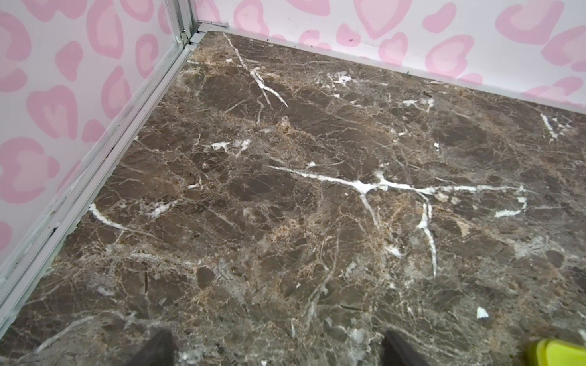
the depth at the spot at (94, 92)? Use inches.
12.4 inches
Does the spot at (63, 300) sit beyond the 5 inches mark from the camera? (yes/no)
Yes
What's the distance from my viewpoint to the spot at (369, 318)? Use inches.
8.8 inches
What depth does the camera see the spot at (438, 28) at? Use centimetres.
38.3 centimetres
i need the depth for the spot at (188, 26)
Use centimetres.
42.5 centimetres
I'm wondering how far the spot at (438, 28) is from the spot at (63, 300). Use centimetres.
50.9 centimetres
